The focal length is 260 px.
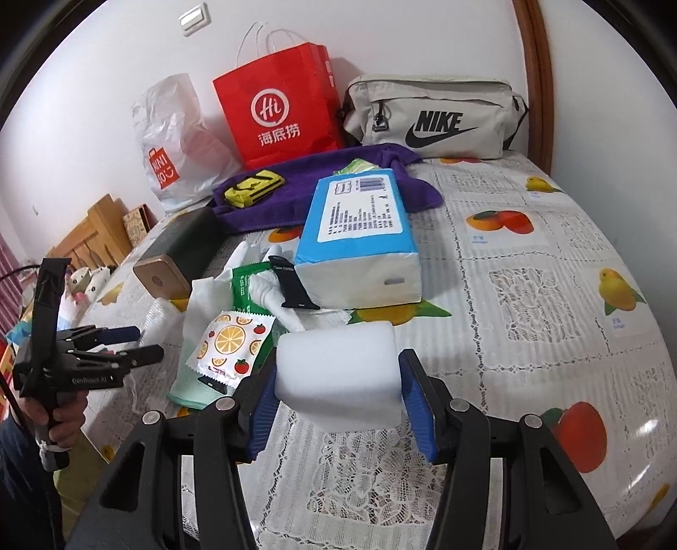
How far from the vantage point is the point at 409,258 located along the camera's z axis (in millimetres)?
173

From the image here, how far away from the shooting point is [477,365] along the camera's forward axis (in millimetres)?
153

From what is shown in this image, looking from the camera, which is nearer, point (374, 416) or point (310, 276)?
point (374, 416)

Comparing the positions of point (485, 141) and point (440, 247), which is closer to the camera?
point (440, 247)

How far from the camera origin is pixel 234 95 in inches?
15.81

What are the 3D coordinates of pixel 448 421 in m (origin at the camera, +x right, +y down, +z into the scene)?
(0.032, 0.041, 0.068)

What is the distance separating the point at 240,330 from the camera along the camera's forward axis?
0.638ft

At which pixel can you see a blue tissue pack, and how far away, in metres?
[360,241], 0.183 metres

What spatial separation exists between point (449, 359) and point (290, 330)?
114mm

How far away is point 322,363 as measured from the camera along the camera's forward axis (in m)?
0.10

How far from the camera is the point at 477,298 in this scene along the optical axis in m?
0.19

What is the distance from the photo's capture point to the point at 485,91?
338 mm

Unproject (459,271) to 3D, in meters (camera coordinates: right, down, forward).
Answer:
(0.103, -0.015, 0.218)

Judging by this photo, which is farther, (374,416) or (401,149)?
(401,149)

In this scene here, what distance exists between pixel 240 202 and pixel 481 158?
1.499ft

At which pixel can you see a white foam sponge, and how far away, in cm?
(339, 368), 9.7 cm

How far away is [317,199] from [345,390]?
0.20 metres

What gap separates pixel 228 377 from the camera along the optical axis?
0.555ft
